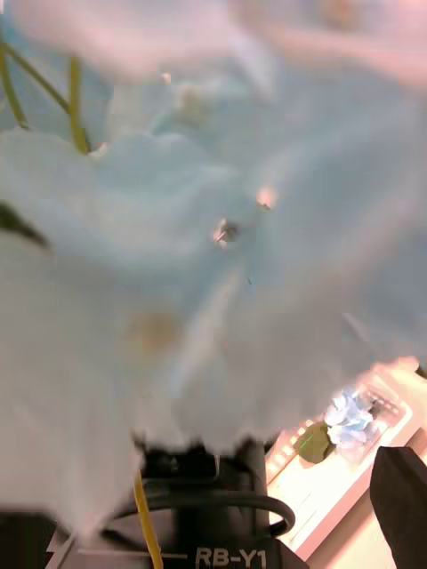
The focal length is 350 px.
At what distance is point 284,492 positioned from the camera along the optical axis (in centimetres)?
68.3

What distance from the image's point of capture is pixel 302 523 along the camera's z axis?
0.572 metres

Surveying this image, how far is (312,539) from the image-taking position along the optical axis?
1.620 feet

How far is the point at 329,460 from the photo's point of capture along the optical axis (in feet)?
2.092

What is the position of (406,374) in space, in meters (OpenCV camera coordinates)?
(0.366, 0.165, 0.641)

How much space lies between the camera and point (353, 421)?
2.000 ft

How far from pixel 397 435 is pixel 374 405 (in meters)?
0.143

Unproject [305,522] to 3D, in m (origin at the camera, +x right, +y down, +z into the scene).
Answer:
(0.158, 0.388, 0.566)

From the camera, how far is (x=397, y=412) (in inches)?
22.28

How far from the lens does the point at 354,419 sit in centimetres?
61.0

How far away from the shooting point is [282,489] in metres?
0.693

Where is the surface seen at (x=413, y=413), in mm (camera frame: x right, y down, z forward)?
(291, 183, 493)

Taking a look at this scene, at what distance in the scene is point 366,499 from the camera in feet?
1.672
